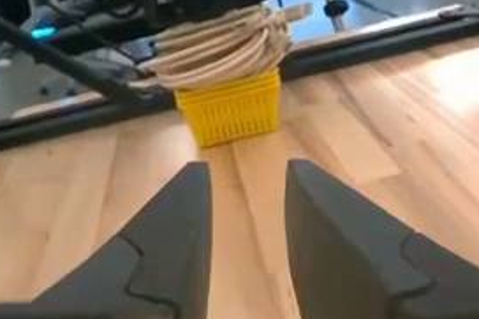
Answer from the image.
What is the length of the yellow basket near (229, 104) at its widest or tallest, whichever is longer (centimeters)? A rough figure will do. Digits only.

10

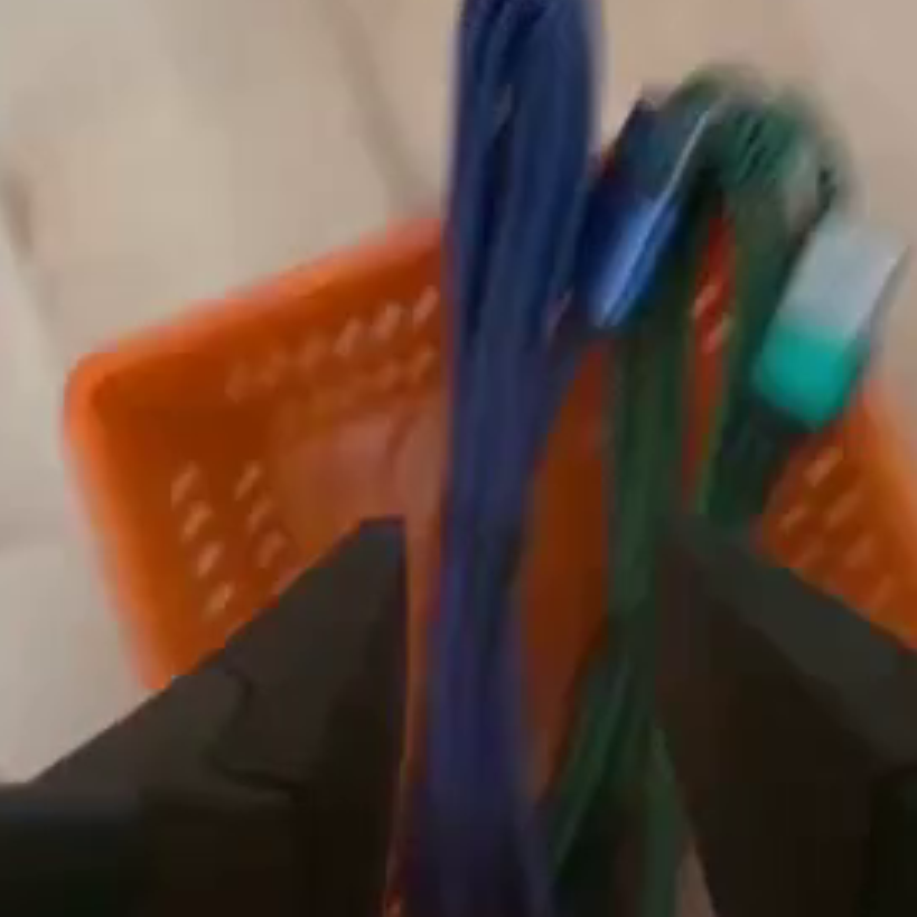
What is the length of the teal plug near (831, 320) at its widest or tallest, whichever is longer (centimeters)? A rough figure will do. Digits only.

3

